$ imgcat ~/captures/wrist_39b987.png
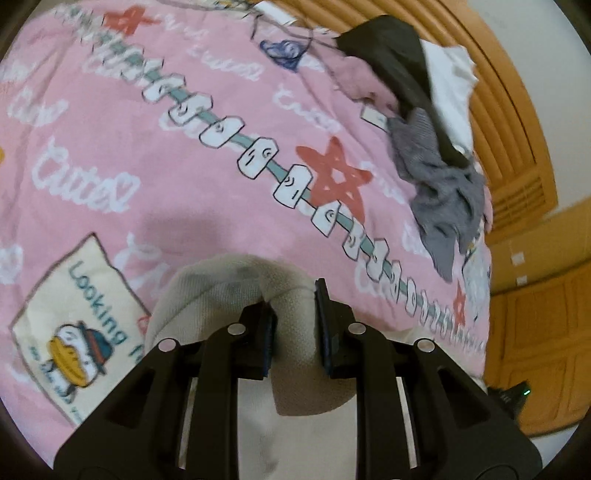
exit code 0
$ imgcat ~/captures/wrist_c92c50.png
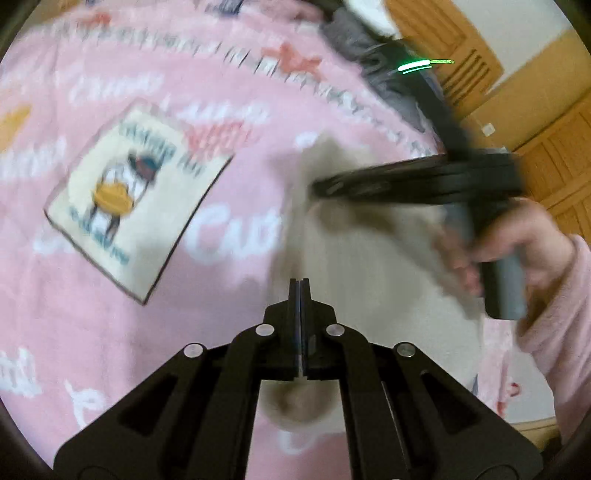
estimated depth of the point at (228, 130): 24 centimeters
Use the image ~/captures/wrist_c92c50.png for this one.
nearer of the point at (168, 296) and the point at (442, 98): The point at (442, 98)
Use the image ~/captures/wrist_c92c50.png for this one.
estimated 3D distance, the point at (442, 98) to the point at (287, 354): 15 centimeters
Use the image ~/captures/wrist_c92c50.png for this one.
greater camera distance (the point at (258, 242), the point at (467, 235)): The point at (258, 242)
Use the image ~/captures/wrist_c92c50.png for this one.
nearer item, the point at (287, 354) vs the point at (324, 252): The point at (287, 354)
